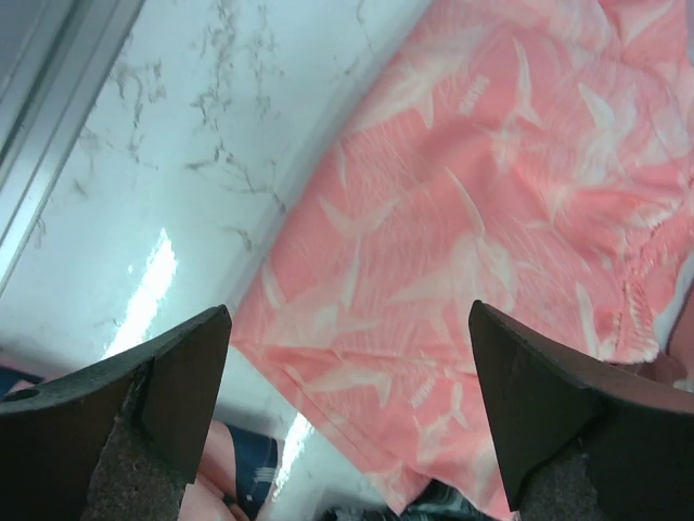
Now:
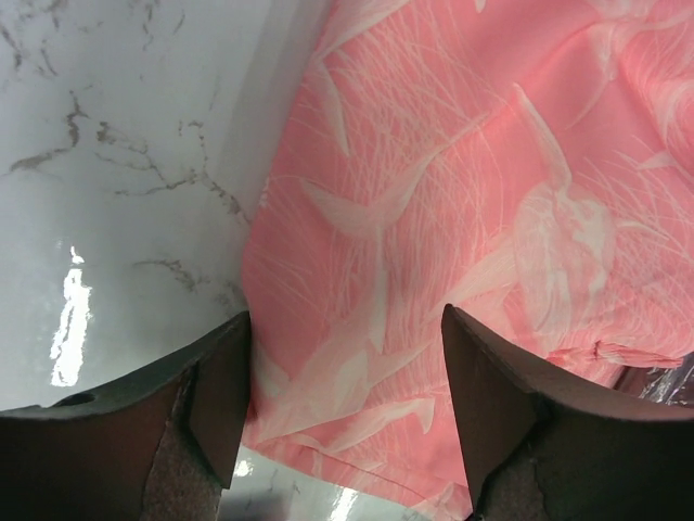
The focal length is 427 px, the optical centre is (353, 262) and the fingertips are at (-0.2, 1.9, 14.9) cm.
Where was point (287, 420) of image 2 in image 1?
[281, 332]
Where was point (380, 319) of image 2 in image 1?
[350, 290]
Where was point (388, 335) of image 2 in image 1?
[354, 303]
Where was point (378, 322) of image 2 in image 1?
[348, 291]
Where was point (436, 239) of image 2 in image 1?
[395, 252]
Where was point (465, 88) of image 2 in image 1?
[418, 166]
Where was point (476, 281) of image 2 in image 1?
[423, 289]
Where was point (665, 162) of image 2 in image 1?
[542, 226]
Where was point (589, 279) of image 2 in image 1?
[502, 303]
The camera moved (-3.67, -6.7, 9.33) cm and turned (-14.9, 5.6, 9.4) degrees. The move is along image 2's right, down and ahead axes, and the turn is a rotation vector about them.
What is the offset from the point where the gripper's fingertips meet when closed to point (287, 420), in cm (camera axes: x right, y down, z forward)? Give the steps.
Same point in image 1: (281, 332)
Lens distortion: small
Corrected for the turn = (281, 332) rotated by (14.9, -5.6, -9.4) degrees = (242, 235)
Parallax in y = 235 - 420 = -185 px
Pixels from centre = 235 - 262 = -27 px
Depth = (focal length * move down - pixels from centre * move ahead) / parallax = (427 * (-6.7) - (-27) * 9.33) / (-185) = (-2860.9 - (-251.91)) / (-185) = -2608.99 / (-185) = 14.1 cm
Right of the camera = (x - centre x) * depth / focal length = (287 - 353) * 14.1 / 427 = -2.2 cm
Down from the camera = (y - centre y) * depth / focal length = (420 - 262) * 14.1 / 427 = 5.2 cm
Offset = (right, down, depth) - fingertips = (-2.2, 5.2, 14.1) - (-0.2, 1.9, 14.9) = (-2.0, 3.3, -0.8) cm
Would the fingertips close on that exact spot? maybe
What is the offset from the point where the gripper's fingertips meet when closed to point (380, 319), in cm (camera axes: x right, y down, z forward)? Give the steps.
Same point in image 1: (350, 290)
Lens distortion: small
Corrected for the turn = (350, 290) rotated by (14.9, -5.6, -9.4) degrees = (303, 182)
Parallax in y = 182 - 319 = -137 px
Pixels from centre = 182 - 262 = -80 px
Depth = (focal length * move down - pixels from centre * move ahead) / parallax = (427 * (-6.7) - (-80) * 9.33) / (-137) = (-2860.9 - (-746.4)) / (-137) = -2114.5 / (-137) = 15.4 cm
Right of the camera = (x - centre x) * depth / focal length = (380 - 353) * 15.4 / 427 = 1.0 cm
Down from the camera = (y - centre y) * depth / focal length = (319 - 262) * 15.4 / 427 = 2.1 cm
Offset = (right, down, depth) - fingertips = (1.0, 2.1, 15.4) - (-0.2, 1.9, 14.9) = (1.2, 0.2, 0.5) cm
Would the fingertips close on that exact spot? yes
